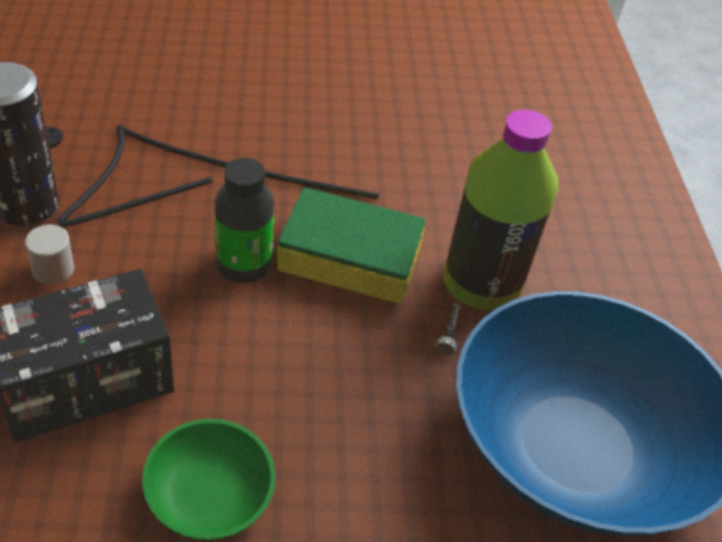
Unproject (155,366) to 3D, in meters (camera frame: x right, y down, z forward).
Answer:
(-0.140, 0.065, 0.616)

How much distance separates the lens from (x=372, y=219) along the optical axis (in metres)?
0.737

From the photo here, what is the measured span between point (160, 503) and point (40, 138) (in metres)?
0.298

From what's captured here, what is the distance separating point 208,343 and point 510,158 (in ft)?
0.838

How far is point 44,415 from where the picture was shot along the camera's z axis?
1.966 ft

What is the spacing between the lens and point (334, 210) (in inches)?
29.11

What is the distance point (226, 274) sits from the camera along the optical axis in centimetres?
71.9

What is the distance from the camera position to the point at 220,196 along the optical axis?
2.214 ft

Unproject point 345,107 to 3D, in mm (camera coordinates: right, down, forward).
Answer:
(-15, -159, 886)

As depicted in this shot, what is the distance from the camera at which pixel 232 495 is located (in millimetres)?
596

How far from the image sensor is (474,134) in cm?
87.5

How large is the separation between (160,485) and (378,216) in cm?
27.7

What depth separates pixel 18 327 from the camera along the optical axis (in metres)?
0.591

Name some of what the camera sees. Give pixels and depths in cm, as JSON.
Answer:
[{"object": "bolt", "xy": [448, 342], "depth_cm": 68.7}, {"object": "bottle", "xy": [243, 222], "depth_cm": 67.2}, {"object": "bowl", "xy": [601, 413], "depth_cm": 67.2}, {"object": "box", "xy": [78, 354], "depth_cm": 58.2}]

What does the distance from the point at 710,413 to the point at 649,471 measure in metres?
0.055
